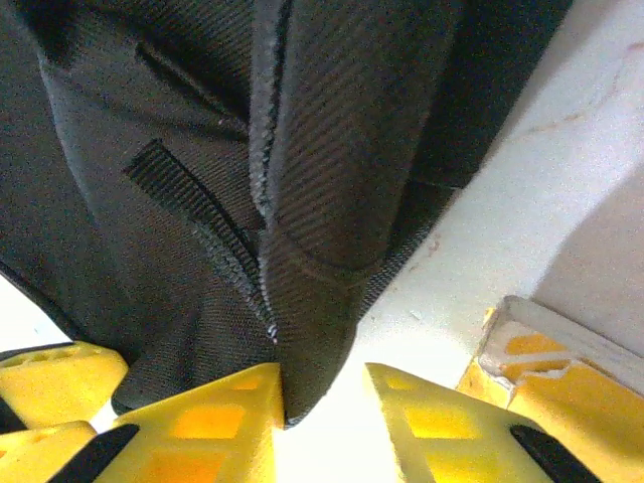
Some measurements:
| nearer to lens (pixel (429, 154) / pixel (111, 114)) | Pixel (429, 154). |
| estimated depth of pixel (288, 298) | 85 mm. |
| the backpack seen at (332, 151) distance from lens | 68 mm. |
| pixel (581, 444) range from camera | 71 mm. |
